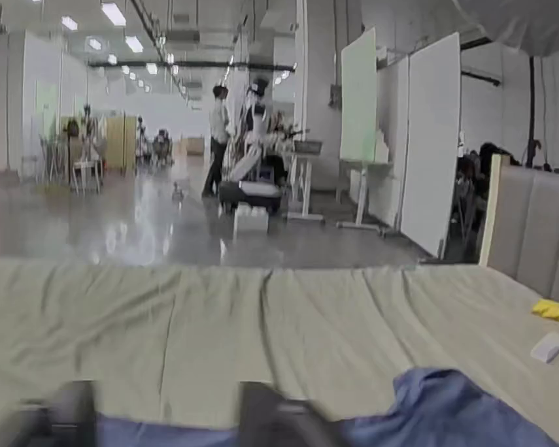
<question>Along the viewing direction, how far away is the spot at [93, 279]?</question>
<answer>Estimated at 0.835 m.</answer>
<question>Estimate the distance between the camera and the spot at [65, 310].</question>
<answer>0.656 m or so.</answer>
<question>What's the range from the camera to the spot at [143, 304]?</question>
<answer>Looks like 0.745 m.</answer>
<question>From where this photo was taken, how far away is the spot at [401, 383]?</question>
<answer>I'd say 0.555 m.</answer>
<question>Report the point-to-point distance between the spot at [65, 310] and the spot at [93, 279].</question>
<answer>Roughly 0.184 m.</answer>
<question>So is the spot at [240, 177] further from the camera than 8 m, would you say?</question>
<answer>nope</answer>
